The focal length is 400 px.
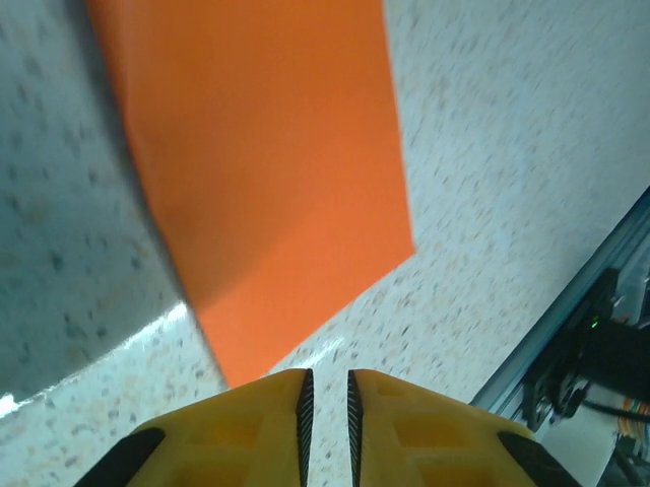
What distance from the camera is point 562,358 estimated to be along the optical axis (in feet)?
1.148

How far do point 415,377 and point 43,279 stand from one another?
6.82 inches

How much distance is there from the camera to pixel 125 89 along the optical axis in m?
0.089

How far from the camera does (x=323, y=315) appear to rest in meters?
0.149

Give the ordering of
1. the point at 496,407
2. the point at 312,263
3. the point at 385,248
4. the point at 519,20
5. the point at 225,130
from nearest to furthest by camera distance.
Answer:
the point at 225,130 → the point at 312,263 → the point at 385,248 → the point at 519,20 → the point at 496,407

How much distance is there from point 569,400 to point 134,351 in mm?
394

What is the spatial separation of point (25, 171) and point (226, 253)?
2.03 inches

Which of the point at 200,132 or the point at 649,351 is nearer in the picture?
the point at 200,132

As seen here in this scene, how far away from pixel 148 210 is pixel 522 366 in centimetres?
31.5

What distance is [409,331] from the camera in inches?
7.54

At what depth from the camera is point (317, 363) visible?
153mm

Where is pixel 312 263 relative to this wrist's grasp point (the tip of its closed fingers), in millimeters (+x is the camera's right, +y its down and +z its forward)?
(-6, -27, 46)

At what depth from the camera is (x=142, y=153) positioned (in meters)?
0.095

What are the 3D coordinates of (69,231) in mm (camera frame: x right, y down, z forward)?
(-58, -3, 89)

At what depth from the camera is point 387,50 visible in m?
0.140

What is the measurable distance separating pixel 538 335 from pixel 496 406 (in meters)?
0.072

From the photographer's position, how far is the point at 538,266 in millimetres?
286

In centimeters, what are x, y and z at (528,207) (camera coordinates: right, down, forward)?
(13.0, -2.3, 25.0)

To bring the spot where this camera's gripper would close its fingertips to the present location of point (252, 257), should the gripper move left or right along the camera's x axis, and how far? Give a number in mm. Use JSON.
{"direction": "left", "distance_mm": 24}

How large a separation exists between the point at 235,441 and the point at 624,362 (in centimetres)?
38.0

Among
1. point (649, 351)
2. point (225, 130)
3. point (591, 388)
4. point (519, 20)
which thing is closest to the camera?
point (225, 130)

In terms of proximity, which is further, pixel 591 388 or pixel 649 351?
pixel 591 388

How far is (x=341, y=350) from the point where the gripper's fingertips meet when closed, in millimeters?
69

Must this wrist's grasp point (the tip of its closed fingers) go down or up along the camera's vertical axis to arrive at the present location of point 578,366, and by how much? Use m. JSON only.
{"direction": "down", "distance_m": 0.079}

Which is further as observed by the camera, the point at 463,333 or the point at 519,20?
the point at 463,333

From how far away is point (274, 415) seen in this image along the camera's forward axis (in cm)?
6.8

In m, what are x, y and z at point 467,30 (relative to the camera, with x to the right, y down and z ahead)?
(0.061, -0.091, 0.168)
